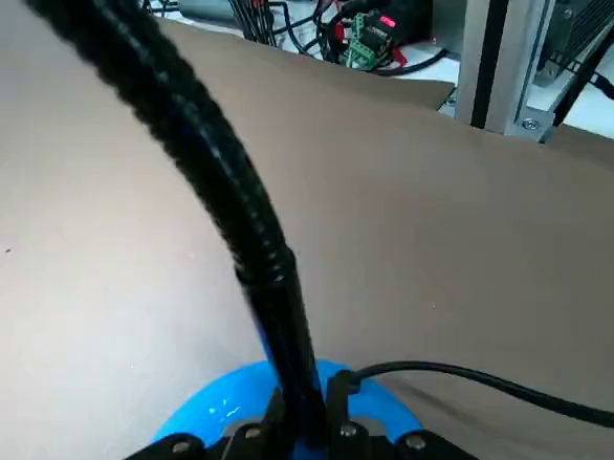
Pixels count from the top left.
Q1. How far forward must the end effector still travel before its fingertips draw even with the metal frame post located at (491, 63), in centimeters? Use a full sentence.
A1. Projected onto the approach axis, the distance from the fingertips to the metal frame post located at (491, 63) comes to 11.6 centimeters.

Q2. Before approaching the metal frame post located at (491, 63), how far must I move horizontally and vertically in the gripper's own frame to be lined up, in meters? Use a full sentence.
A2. In gripper coordinates, pointing the fingers straight at the metal frame post located at (491, 63) calls for a shift of 0.105 meters to the right and 0.161 meters up.

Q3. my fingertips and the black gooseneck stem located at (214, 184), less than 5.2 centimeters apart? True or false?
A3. false

